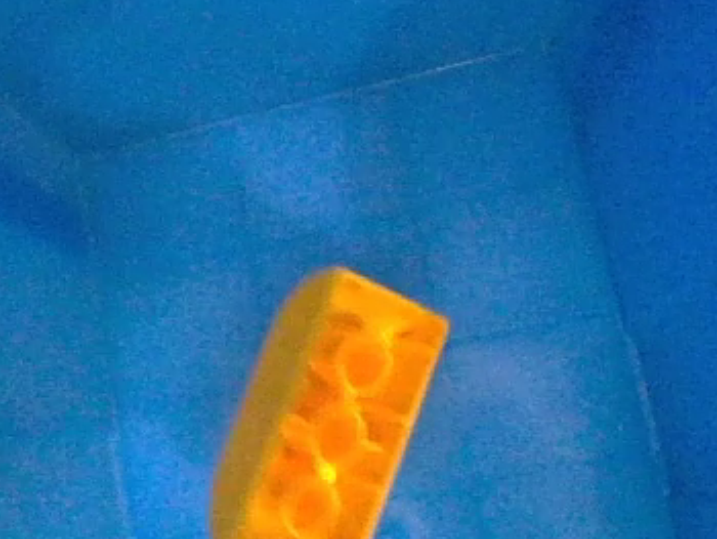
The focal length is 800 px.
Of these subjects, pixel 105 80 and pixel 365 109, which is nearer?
pixel 105 80

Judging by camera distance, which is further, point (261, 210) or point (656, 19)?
point (261, 210)

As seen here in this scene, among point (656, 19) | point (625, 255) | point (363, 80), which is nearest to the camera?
point (656, 19)

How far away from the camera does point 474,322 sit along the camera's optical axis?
0.190 meters

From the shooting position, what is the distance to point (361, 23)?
6.86 inches

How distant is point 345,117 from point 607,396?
0.301 feet

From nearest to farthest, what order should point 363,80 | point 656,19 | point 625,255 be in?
point 656,19 < point 625,255 < point 363,80

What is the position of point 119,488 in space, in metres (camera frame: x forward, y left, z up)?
(0.189, 0.059, -0.054)

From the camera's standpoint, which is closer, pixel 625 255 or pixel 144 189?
pixel 625 255

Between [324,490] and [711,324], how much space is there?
70mm

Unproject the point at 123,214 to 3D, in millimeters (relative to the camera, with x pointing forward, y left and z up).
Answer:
(204, 61, 14)

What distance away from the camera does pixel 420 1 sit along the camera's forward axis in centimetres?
17.1

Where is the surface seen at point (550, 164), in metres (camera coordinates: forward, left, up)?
(0.196, -0.045, 0.025)

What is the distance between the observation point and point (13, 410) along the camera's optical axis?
153 mm

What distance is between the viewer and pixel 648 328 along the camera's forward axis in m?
0.168

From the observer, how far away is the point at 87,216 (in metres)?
0.203

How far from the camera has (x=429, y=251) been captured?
0.639ft

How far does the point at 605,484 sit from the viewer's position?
7.09 inches

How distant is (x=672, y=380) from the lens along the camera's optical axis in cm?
16.0

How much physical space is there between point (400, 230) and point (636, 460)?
0.076m

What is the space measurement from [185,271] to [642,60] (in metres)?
0.115

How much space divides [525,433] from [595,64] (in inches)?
3.20

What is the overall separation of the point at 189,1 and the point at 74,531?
11.2 centimetres
